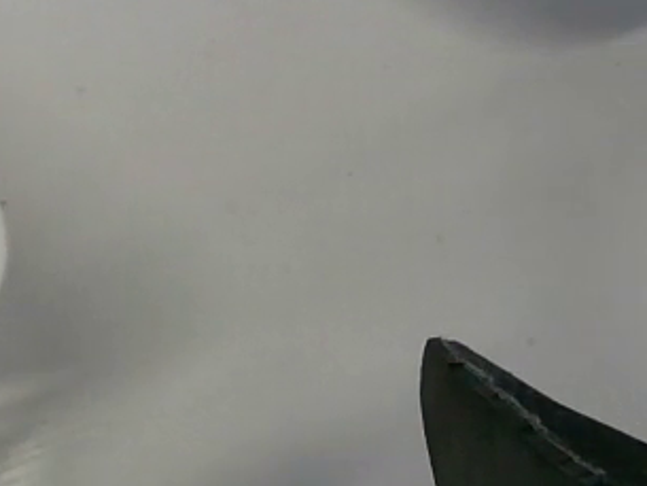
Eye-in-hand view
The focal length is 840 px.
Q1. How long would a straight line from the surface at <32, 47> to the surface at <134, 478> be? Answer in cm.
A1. 19.6

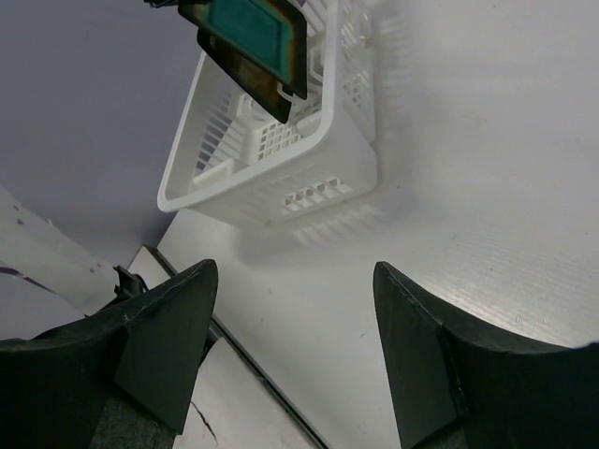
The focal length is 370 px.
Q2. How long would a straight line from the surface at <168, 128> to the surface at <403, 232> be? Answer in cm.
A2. 58.9

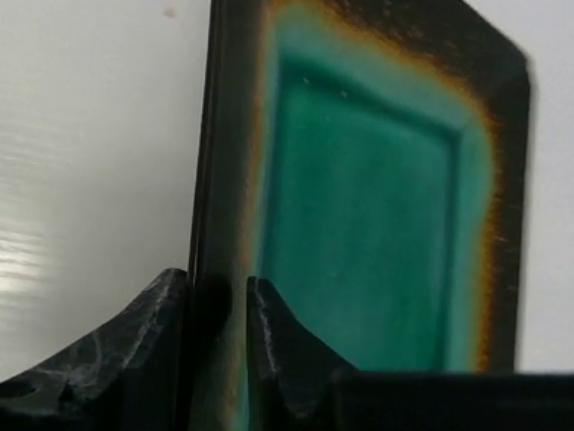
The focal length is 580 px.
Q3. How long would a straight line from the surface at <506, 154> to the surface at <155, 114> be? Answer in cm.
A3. 16.2

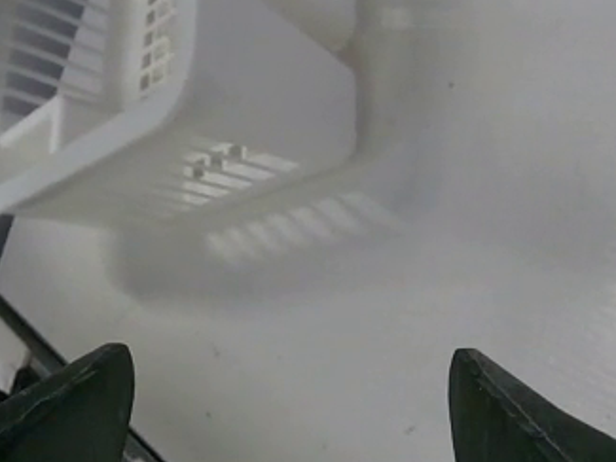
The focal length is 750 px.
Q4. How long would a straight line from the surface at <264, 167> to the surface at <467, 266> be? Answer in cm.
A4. 13.5

